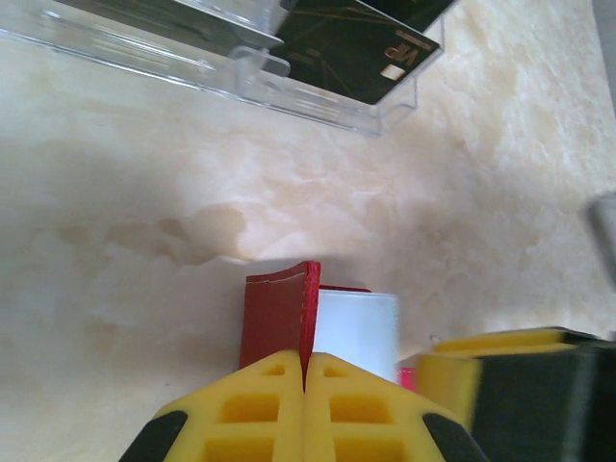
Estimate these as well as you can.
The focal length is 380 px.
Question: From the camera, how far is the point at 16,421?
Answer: 12.2 centimeters

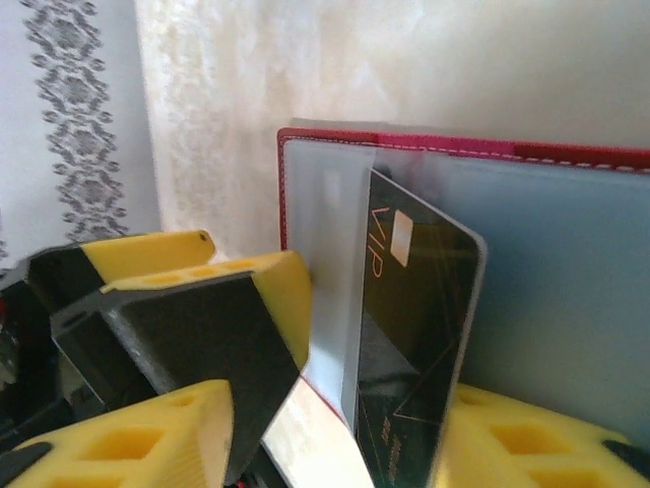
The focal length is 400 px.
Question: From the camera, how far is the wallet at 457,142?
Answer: 9.1 centimeters

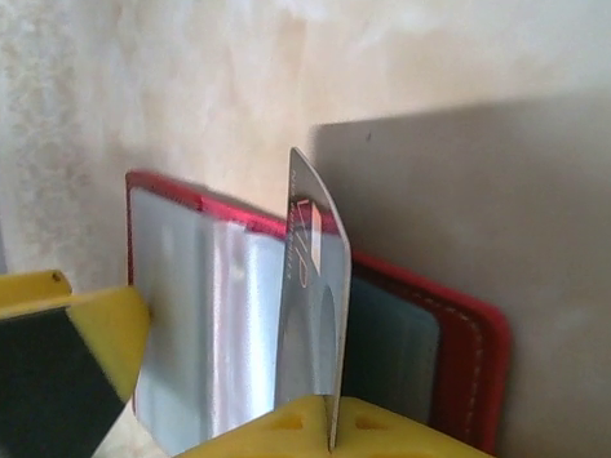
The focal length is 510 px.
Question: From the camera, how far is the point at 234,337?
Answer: 14.2 centimeters

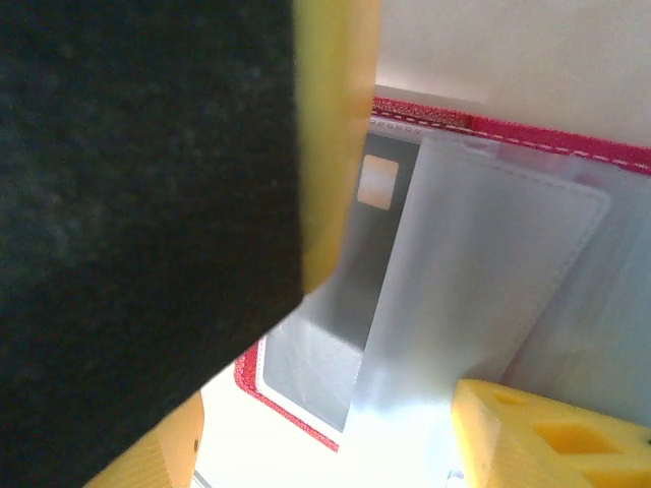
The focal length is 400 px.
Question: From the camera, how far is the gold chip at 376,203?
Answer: 9.5 centimeters

